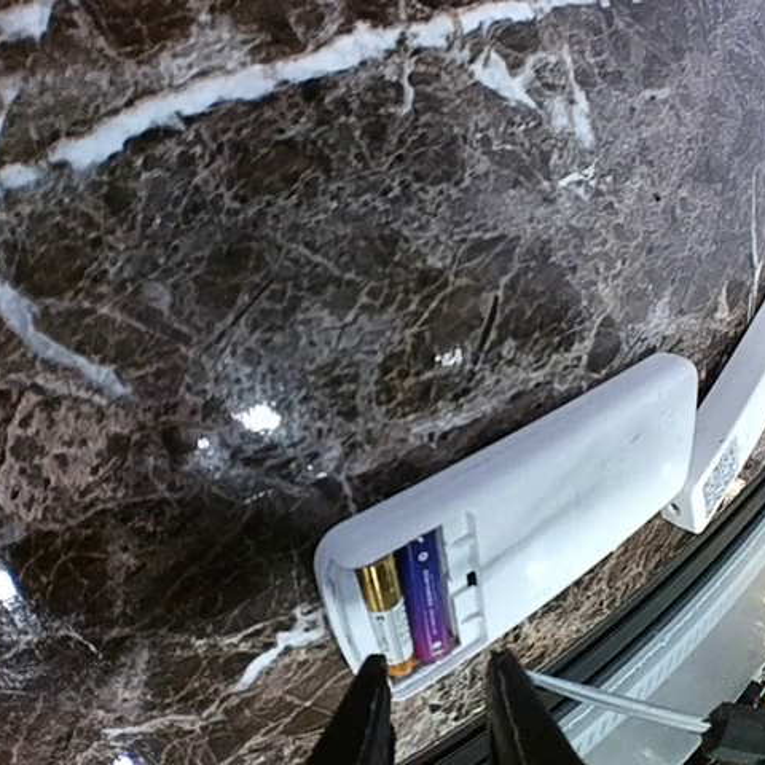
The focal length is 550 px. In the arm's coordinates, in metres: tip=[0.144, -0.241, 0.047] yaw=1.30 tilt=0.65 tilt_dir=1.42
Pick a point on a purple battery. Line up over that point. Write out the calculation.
Purple battery: at (421, 572)
Spot straight below the gripper: (371, 606)
Error right in the image ≈ 0.013 m
Error up in the image ≈ 0.003 m
Image right, in the arm's axes = (cos(yaw), sin(yaw)) = (cos(1.30), sin(1.30)) = (0.267, 0.964)
Image up, in the arm's axes = (-sin(yaw), cos(yaw)) = (-0.964, 0.267)
Move = error right × image right + error up × image up = 0.013 × (0.267, 0.964) + 0.003 × (-0.964, 0.267) = (0.001, 0.013) m
Goal = tip + move = (0.144, -0.241) + (0.001, 0.013) = (0.145, -0.228) m
Distance to move = √(0.001² + 0.013²) = 0.013 m
Lined up already (within 0.02 m)? 0.013 < 0.02, so yes
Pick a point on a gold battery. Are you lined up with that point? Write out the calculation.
Gold battery: at (380, 577)
Spot straight below the gripper: (371, 606)
Error right in the image ≈ 0.002 m
Error up in the image ≈ 0.007 m
Image right, in the arm's axes = (cos(yaw), sin(yaw)) = (cos(1.30), sin(1.30)) = (0.267, 0.964)
Image up, in the arm's axes = (-sin(yaw), cos(yaw)) = (-0.964, 0.267)
Move = error right × image right + error up × image up = 0.002 × (0.267, 0.964) + 0.007 × (-0.964, 0.267) = (-0.006, 0.004) m
Goal = tip + move = (0.144, -0.241) + (-0.006, 0.004) = (0.138, -0.237) m
Distance to move = √((-0.006)² + 0.004²) = 0.007 m
Lined up (within 0.02 m)? 0.007 < 0.02, so yes
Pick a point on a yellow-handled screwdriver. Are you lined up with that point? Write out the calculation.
Yellow-handled screwdriver: at (737, 733)
Spot straight below the gripper: (371, 606)
Error right in the image ≈ 0.039 m
Error up in the image ≈ -0.015 m
Image right, in the arm's axes = (cos(yaw), sin(yaw)) = (cos(1.30), sin(1.30)) = (0.267, 0.964)
Image up, in the arm's axes = (-sin(yaw), cos(yaw)) = (-0.964, 0.267)
Move = error right × image right + error up × image up = 0.039 × (0.267, 0.964) + (-0.015) × (-0.964, 0.267) = (0.025, 0.034) m
Goal = tip + move = (0.144, -0.241) + (0.025, 0.034) = (0.169, -0.207) m
Distance to move = √(0.025² + 0.034²) = 0.042 m
Lined up (within 0.02 m)? 0.042 ≥ 0.02, so no
